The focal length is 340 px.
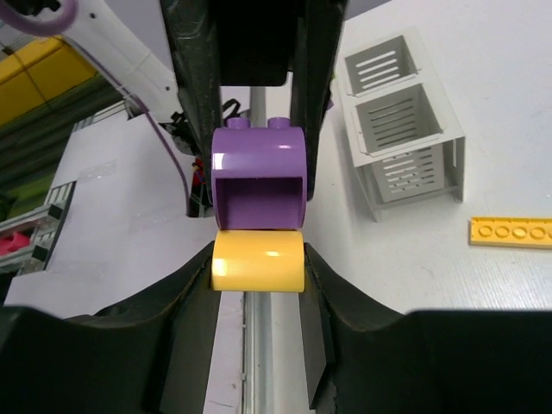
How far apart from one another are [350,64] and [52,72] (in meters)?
3.73

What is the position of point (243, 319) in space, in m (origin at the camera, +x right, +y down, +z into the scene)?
(-0.046, 0.150, 0.473)

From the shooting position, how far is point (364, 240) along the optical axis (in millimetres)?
449

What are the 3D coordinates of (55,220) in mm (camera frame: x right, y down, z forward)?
(-533, 20, 808)

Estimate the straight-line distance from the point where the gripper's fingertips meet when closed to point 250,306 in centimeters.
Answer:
34.9

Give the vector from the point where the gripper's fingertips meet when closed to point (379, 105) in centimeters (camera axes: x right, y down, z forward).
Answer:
(12.5, -14.0, 24.0)

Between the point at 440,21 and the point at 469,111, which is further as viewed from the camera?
the point at 440,21

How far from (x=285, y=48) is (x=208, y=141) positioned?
7.5 cm

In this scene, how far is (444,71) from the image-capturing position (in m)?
0.52

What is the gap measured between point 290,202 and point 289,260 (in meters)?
0.02

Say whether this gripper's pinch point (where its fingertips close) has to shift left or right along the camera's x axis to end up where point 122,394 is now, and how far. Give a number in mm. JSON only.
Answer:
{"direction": "left", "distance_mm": 20}

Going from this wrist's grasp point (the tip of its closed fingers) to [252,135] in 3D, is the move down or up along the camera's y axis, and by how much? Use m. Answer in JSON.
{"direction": "up", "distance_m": 0.043}

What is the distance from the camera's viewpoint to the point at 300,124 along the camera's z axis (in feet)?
0.46

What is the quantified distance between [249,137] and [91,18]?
16.28 inches

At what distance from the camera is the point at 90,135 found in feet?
3.14

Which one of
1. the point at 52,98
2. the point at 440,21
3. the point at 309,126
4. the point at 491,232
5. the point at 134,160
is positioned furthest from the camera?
the point at 52,98

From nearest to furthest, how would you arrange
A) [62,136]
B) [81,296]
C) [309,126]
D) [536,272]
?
[309,126], [536,272], [81,296], [62,136]

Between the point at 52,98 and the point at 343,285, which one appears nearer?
the point at 343,285

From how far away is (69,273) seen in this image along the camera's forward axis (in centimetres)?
69.7

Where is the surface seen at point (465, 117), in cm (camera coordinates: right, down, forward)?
(26.5, -13.2, 46.8)

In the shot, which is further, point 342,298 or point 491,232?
point 491,232

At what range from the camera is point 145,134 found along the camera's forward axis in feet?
2.69

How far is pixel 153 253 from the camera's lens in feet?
2.00

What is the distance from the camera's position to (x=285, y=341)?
0.43 meters

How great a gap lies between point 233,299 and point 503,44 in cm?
55.1

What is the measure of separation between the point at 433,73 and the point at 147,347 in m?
0.40

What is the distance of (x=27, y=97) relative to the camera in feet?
10.82
